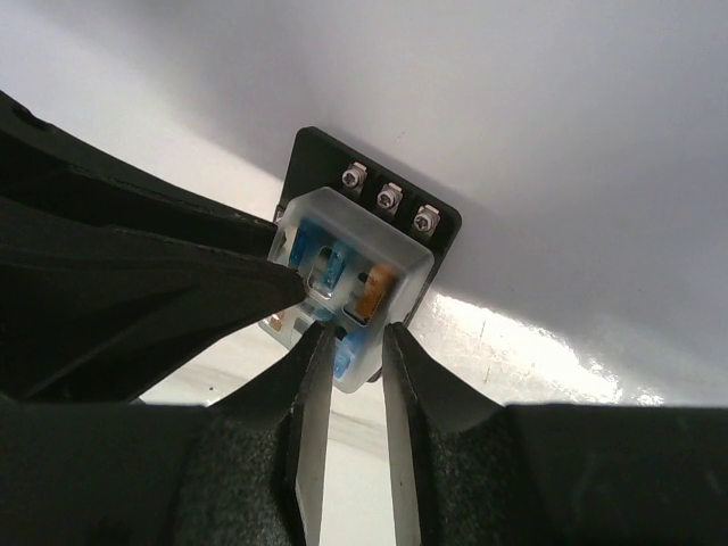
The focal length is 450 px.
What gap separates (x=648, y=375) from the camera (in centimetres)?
13.5

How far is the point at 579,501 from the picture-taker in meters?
0.03

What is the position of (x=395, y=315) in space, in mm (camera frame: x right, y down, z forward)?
(9, 13, 147)

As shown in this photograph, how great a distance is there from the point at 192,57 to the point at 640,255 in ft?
0.60

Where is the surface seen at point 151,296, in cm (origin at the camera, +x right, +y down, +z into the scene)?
(-5.5, 0.5, 11.4)

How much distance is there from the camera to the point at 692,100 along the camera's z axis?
108mm

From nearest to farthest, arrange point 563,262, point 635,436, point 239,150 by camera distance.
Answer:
point 635,436
point 563,262
point 239,150

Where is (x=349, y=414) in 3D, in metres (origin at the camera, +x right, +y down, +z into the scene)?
(-0.008, 0.066, 0.212)

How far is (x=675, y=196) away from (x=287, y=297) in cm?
11.2

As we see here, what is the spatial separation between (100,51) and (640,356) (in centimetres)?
26.5

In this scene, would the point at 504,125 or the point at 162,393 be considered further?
the point at 162,393

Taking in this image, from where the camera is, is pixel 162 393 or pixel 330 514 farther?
pixel 162 393

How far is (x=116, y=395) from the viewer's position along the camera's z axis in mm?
125

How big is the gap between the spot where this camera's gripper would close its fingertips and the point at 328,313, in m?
0.01

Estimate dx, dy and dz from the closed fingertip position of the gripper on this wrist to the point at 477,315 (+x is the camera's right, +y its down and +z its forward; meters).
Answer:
(0.045, -0.004, 0.009)

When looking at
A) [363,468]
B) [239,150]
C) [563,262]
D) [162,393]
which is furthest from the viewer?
[162,393]

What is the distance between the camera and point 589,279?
134 mm

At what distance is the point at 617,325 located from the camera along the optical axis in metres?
0.14

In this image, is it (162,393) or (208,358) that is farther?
(162,393)

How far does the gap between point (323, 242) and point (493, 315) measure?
0.06 metres

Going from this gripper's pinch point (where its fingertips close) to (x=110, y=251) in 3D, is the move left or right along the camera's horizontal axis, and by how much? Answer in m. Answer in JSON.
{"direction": "left", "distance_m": 0.052}

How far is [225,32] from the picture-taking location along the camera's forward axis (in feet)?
0.57

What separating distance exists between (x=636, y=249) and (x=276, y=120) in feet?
0.44

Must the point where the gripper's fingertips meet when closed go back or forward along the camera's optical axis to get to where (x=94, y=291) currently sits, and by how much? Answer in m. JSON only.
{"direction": "back", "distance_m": 0.044}

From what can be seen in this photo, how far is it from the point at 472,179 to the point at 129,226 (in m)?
0.11

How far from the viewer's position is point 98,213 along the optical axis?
0.12 metres

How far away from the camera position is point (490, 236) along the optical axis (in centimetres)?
14.6
